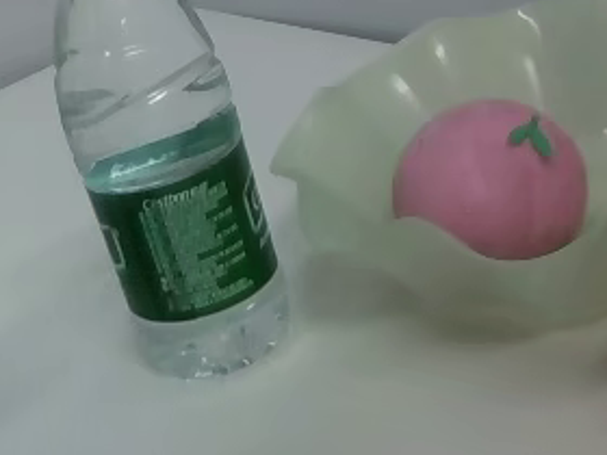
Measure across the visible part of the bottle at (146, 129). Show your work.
Actual size ≈ 5.6 cm
Opposite edges: (75, 153), (231, 101)
Size in the image = √((231 - 75)² + (153 - 101)²) = 164 px
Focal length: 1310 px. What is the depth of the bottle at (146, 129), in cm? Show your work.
Depth = focal length · actual size / size in the image = 1310 · 5.6 / 164 = 44.7 cm
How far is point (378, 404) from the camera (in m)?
0.442
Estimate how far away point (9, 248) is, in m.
0.650
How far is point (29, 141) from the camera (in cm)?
77.7
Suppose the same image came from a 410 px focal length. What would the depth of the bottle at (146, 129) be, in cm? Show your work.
Depth = focal length · actual size / size in the image = 410 · 5.6 / 164 = 14.0 cm
